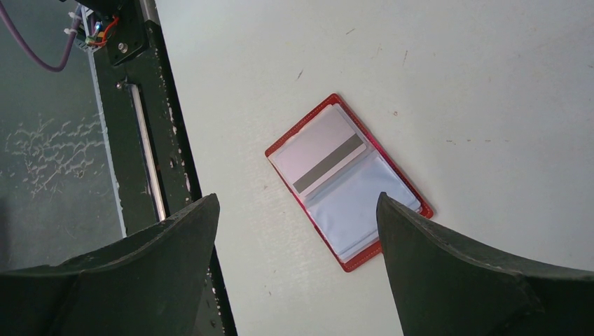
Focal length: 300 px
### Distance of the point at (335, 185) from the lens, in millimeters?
around 307mm

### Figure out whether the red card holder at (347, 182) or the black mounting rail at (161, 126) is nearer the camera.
the red card holder

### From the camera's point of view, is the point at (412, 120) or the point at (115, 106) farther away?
the point at (115, 106)

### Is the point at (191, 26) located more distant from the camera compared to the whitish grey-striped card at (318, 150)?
yes

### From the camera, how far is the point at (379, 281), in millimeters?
around 295mm

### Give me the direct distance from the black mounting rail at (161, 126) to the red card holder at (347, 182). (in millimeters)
around 269mm

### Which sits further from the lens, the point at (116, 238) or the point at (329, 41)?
the point at (116, 238)

